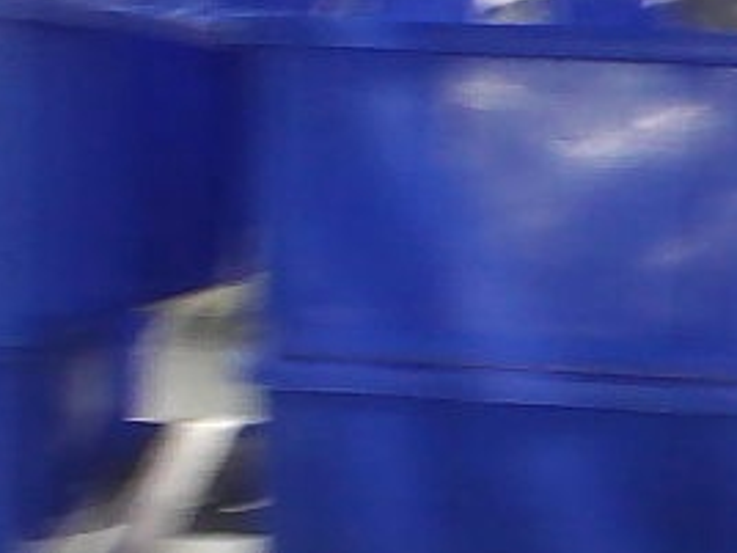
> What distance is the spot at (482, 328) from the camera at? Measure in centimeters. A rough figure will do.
70 centimetres
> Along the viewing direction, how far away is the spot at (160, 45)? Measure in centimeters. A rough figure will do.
86 centimetres
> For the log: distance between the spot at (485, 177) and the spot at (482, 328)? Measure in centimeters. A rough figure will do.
8 centimetres
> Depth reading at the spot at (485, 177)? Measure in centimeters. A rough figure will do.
68 centimetres
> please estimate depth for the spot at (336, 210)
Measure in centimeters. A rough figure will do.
69 centimetres
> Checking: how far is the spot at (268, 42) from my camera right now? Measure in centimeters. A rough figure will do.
68 centimetres
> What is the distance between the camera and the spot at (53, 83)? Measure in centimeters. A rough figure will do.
70 centimetres
